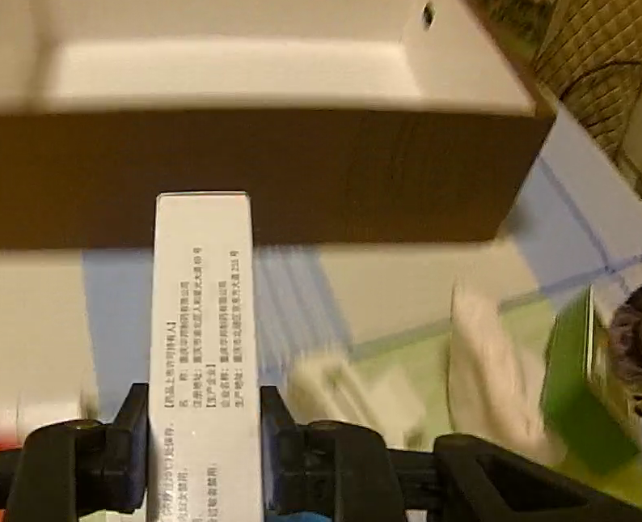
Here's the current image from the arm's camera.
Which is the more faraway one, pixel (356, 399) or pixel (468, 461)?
Pixel (356, 399)
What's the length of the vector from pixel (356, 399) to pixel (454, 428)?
About 6.9 cm
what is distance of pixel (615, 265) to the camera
About 43.5 cm
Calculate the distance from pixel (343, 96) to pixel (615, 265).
About 26.3 cm
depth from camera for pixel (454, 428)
About 32.8 cm
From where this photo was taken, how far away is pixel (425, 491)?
About 9.7 cm
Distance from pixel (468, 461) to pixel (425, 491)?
About 1.0 cm
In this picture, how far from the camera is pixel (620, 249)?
About 44.6 cm
